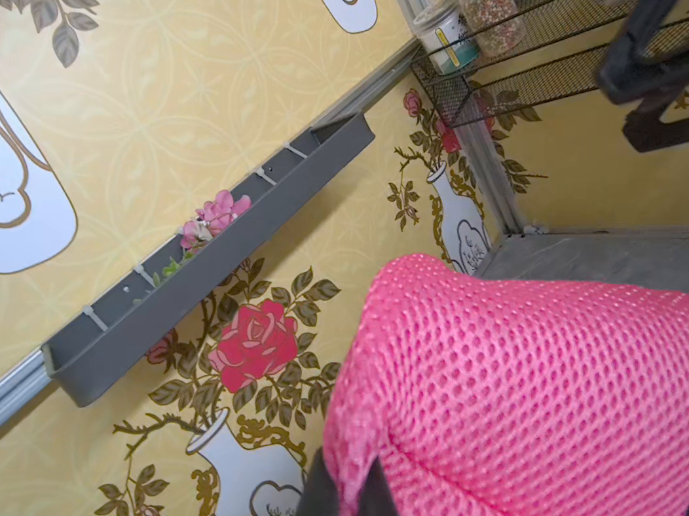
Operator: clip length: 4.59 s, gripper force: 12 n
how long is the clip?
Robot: 4.59 s
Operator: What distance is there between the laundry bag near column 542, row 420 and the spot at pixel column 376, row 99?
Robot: 69.5 cm
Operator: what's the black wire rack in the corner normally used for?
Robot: holding jars and small items
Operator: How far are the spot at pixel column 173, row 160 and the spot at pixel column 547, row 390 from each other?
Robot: 52.2 cm
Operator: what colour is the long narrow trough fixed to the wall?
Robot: dark grey
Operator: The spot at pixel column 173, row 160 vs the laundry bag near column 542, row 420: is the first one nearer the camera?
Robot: No
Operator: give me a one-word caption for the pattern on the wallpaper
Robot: floral
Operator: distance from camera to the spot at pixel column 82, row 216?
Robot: 48.2 cm
